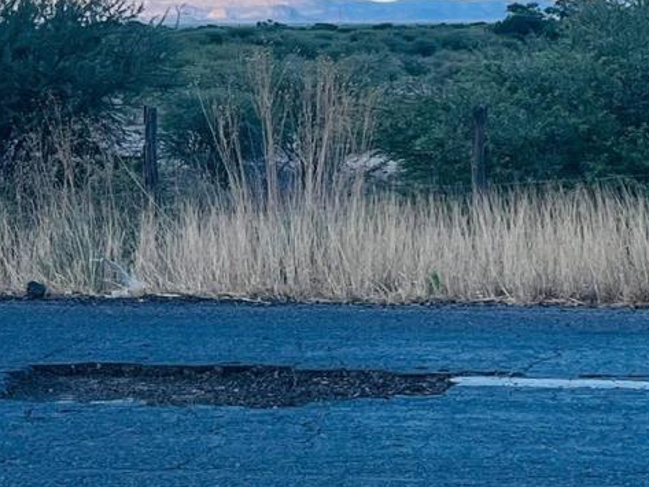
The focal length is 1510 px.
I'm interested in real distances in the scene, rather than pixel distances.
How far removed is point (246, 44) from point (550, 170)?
43419 mm

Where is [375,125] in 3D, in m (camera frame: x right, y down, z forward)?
(0.57, -1.32, 16.93)

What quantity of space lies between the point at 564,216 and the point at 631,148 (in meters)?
4.77

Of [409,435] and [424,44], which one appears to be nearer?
[409,435]

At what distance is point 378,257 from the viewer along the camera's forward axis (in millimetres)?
11650

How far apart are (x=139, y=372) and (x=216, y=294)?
124 inches

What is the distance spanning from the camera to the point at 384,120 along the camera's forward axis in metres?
18.8

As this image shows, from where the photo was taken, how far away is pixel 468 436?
6563 millimetres

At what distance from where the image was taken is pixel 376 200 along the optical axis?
13.6 meters

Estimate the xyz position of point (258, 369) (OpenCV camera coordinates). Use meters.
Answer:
(-0.35, 0.68, 8.09)

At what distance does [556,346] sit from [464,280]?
2.62m

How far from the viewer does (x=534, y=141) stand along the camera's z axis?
689 inches

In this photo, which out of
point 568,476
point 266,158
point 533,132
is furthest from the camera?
point 533,132

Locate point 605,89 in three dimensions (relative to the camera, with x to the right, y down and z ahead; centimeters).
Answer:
(325, -178, 1757)

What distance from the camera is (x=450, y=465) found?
6.10 metres

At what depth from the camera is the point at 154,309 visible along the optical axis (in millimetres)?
10465

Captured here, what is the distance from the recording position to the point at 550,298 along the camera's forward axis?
11029mm

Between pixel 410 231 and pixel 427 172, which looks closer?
pixel 410 231

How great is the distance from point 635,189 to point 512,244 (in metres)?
5.52

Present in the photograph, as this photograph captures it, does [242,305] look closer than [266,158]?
Yes

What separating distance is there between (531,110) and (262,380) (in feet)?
35.1

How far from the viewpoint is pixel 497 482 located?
5866 millimetres

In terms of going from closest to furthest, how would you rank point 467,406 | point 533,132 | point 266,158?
point 467,406 < point 266,158 < point 533,132
